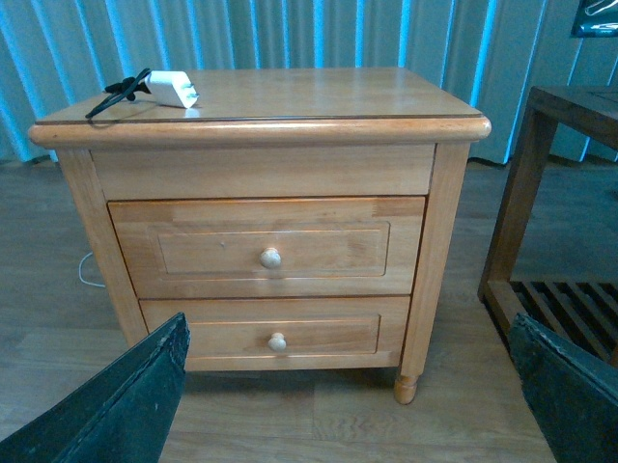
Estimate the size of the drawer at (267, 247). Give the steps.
Physical span ≈ 36.7 cm
Edges: (121, 250), (417, 245)
Span in the image = √((417 − 121)² + (250 − 245)²) = 296 px
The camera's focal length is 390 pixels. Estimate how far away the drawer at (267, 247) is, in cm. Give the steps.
Depth = focal length × physical span ÷ span in the image = 390 × 36.7 ÷ 296 = 48.4 cm
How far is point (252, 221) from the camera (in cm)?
45.7
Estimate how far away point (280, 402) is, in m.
0.666
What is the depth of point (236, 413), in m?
0.649
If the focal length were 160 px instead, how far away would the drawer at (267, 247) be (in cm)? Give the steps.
Depth = focal length × physical span ÷ span in the image = 160 × 36.7 ÷ 296 = 19.8 cm
